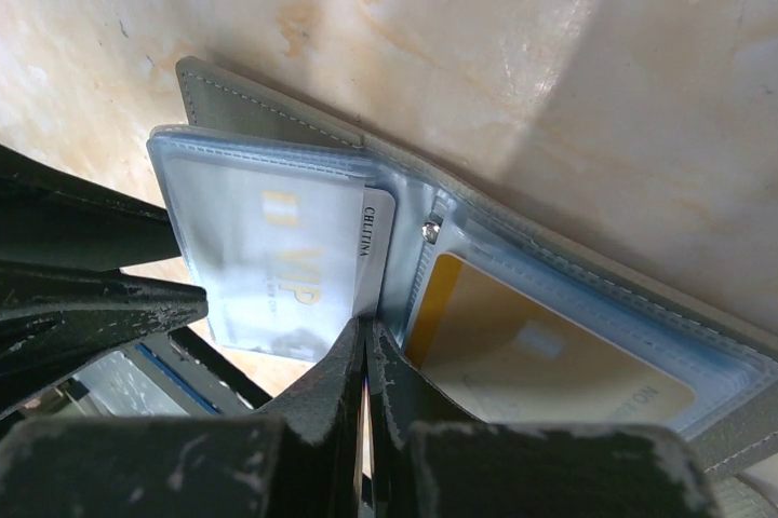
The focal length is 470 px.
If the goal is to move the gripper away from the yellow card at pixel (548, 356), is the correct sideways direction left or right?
left
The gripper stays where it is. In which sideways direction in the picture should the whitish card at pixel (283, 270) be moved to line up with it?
right
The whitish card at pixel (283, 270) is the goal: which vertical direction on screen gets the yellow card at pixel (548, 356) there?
up
